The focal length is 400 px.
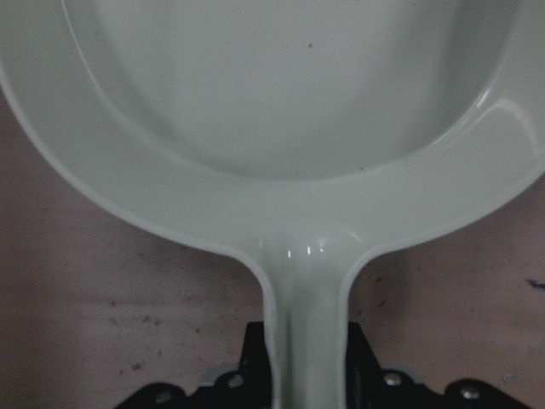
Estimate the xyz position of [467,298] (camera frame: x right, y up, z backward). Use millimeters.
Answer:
(104, -51, -214)

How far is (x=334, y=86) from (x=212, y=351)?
155 millimetres

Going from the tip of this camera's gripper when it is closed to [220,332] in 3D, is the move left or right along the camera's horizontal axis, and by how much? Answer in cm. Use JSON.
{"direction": "left", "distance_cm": 4.2}

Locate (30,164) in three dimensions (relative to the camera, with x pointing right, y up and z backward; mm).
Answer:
(-120, 20, -195)

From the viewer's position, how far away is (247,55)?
0.180 metres

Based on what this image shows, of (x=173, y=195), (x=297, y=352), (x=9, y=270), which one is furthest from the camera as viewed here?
(x=9, y=270)

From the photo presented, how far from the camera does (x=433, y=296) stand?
0.702ft

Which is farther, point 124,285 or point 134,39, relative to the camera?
point 124,285

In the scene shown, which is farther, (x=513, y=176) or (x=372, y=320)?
(x=372, y=320)

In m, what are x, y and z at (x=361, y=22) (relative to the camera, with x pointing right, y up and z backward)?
(0.039, 0.081, -0.176)

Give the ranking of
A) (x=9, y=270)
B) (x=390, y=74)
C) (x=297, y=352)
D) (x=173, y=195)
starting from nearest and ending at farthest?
(x=297, y=352) < (x=173, y=195) < (x=390, y=74) < (x=9, y=270)

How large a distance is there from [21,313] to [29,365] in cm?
3.2

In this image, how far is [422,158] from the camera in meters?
0.181

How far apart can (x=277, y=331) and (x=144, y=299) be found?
107mm

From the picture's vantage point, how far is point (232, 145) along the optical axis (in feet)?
0.623

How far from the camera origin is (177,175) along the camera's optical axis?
0.177 metres

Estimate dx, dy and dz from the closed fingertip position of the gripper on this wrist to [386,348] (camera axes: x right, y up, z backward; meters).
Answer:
(0.051, -0.023, -0.061)

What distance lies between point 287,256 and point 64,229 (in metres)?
0.127

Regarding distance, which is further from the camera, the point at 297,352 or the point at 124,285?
the point at 124,285

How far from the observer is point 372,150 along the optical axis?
18.8 cm

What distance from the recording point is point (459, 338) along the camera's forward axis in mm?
220

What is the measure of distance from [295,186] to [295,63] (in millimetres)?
56

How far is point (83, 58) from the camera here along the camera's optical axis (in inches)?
6.87

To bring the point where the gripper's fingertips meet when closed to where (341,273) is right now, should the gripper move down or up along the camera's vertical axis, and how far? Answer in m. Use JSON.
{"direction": "up", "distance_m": 0.034}

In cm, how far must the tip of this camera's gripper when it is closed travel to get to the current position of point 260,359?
3.6

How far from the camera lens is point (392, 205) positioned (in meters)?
0.159

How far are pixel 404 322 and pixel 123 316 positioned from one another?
0.154 m
